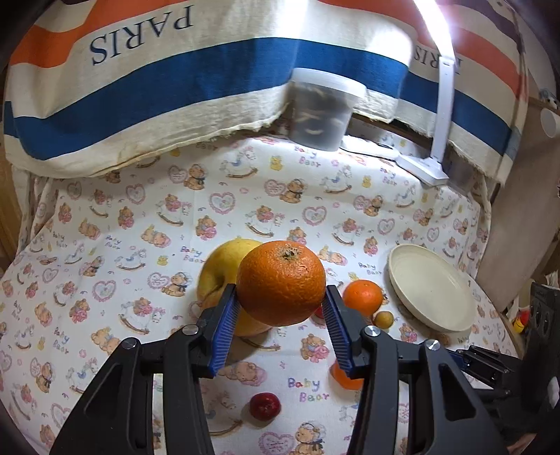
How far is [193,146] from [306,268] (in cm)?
22.0

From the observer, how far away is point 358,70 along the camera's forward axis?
0.786 feet

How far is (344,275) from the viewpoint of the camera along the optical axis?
29.2cm

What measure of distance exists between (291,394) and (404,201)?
0.320 meters

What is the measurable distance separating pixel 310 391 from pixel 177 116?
0.985 ft

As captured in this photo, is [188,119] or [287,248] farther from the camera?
[188,119]

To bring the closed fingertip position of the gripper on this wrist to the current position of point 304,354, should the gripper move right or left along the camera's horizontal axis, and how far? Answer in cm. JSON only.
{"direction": "right", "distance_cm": 2.6}

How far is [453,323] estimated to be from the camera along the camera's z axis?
0.744ft

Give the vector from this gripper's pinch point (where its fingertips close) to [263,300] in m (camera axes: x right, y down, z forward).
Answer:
(-0.007, -0.005, -0.038)

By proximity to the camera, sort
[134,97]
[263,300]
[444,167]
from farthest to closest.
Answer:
[444,167]
[134,97]
[263,300]

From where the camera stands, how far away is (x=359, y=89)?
21.3 centimetres

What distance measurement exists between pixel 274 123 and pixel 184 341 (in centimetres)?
33.1

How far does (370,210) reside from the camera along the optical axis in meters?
0.313

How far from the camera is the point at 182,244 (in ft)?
0.910

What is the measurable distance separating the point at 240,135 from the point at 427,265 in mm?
383

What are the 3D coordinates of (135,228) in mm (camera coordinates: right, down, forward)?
(-212, -7, 269)

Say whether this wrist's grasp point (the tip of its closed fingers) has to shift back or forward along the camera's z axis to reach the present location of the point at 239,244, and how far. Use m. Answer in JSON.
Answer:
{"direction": "forward", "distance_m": 0.050}

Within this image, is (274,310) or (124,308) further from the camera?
(124,308)

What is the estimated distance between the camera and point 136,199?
25.8 cm

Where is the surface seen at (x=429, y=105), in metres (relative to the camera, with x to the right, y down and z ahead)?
(0.288, -0.244, 0.277)

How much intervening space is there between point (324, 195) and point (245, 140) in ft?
0.424

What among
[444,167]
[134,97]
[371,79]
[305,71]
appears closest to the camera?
[134,97]

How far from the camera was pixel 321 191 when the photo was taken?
0.941ft

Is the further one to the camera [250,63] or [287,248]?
[250,63]

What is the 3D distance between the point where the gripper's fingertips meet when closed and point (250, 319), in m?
0.044

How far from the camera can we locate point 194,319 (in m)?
0.196

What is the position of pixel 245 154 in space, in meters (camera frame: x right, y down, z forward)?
(-0.041, -0.098, 0.250)
